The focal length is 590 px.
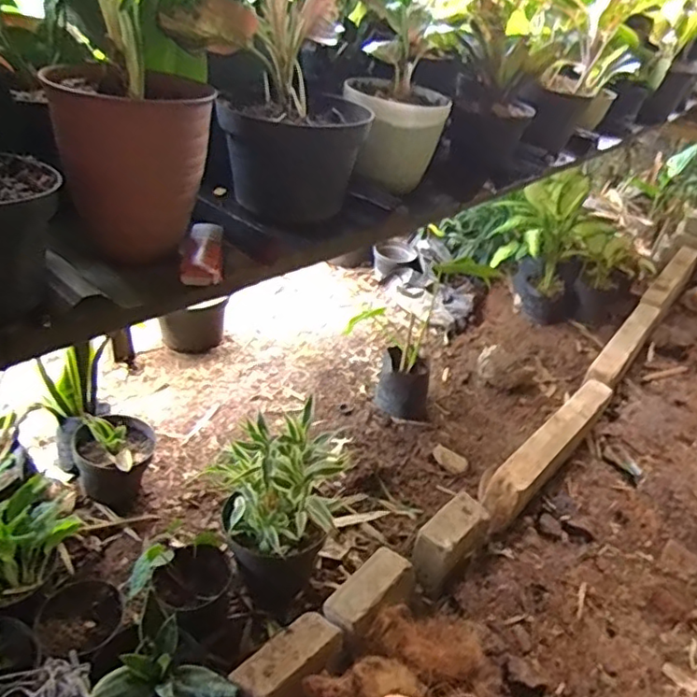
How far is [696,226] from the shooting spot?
2475mm

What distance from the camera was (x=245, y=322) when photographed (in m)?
1.98

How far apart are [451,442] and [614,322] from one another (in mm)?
964

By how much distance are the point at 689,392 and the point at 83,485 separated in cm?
176.1

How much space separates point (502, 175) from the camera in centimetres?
124.7

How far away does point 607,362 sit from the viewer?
173.2 centimetres

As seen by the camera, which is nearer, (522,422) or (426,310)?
(522,422)

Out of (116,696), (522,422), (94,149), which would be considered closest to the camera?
(94,149)

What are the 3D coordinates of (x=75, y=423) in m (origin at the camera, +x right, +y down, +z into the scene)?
(-0.594, 0.163, 1.288)

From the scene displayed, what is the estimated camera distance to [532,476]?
1.32 m

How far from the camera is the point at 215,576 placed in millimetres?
1086

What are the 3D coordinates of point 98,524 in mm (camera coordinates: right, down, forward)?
(-526, 371, 1248)

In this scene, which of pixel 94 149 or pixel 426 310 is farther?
pixel 426 310

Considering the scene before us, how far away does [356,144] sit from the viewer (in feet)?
2.75

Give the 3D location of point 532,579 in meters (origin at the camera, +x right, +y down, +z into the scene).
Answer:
(0.388, 0.489, 1.253)

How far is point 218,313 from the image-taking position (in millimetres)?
1799

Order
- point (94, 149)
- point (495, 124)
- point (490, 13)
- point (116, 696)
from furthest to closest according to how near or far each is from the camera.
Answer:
point (490, 13) → point (495, 124) → point (116, 696) → point (94, 149)

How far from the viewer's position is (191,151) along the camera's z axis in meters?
0.64

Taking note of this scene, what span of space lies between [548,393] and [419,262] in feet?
2.29

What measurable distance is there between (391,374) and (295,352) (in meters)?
0.37

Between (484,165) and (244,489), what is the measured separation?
32.16 inches

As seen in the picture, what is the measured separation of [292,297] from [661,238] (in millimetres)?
1622

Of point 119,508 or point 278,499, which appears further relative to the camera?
point 119,508
